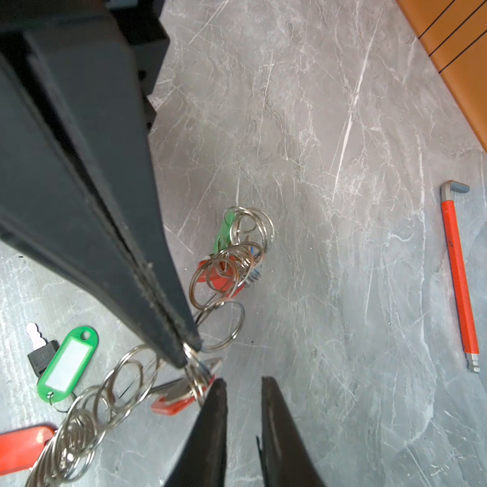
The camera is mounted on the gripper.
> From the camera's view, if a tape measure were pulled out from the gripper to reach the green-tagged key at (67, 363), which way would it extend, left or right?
left
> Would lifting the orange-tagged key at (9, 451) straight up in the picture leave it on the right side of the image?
no
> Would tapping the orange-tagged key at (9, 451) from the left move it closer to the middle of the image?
yes
